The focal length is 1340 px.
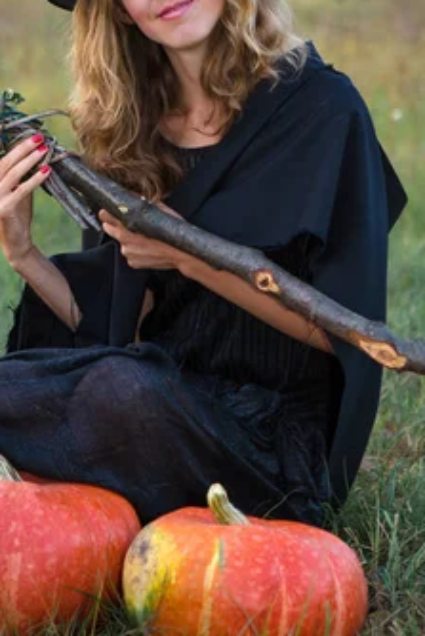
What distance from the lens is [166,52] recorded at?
346 cm

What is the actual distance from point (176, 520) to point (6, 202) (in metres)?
0.85

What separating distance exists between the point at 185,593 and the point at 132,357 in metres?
0.61

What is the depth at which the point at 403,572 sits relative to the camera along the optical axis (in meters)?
2.96

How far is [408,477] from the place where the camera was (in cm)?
332

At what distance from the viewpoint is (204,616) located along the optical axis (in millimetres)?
2497

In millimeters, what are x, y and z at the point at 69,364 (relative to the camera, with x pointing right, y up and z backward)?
(-318, -104, -2993)

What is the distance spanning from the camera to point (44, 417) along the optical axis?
291 centimetres

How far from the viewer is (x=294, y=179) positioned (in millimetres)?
3030

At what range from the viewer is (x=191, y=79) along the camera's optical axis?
10.9 ft

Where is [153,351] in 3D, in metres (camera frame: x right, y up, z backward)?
(-0.13, -0.07, -2.97)

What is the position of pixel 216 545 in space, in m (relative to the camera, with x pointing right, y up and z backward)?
(0.01, -0.42, -2.52)

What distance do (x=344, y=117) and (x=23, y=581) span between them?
125cm

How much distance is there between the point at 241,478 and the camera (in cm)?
297

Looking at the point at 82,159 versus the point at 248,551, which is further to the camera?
the point at 82,159

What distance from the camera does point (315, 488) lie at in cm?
303

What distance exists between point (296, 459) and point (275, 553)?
0.53 meters

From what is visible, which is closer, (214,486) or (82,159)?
(214,486)

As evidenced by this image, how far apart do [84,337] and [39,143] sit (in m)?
0.61

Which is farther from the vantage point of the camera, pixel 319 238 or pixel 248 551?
pixel 319 238

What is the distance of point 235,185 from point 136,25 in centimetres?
64
